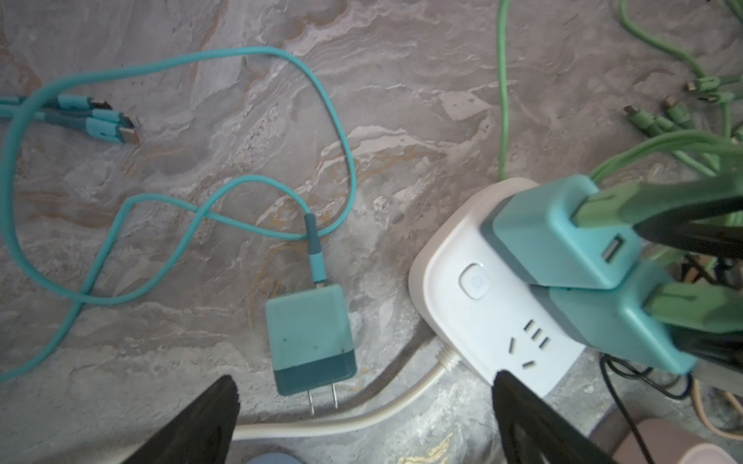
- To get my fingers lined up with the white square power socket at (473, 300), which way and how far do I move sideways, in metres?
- For the white square power socket at (473, 300): 0.059 metres to the right.
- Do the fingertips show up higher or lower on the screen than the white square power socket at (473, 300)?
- In the image, the fingertips appear lower than the white square power socket at (473, 300).
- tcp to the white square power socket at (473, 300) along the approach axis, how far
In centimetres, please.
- Around 4.8 centimetres to go.
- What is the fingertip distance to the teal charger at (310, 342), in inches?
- The fingertips are 1.8 inches from the teal charger at (310, 342).
